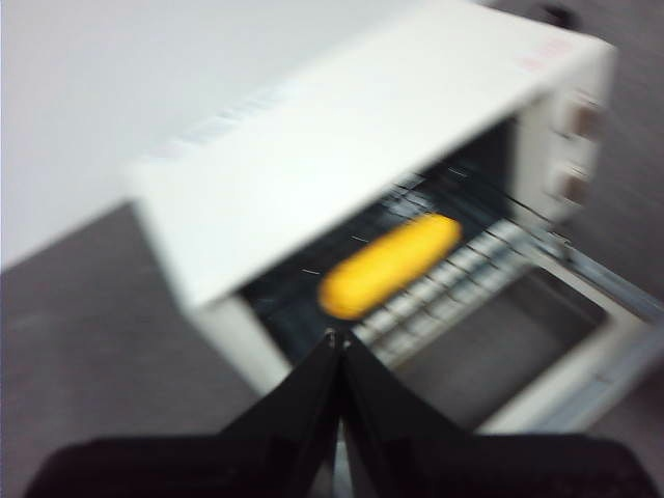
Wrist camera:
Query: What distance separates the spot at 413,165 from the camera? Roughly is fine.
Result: 320 mm.
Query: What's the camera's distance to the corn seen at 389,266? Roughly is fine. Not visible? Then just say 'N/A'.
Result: 390 mm.
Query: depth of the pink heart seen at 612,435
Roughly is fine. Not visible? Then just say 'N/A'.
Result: N/A
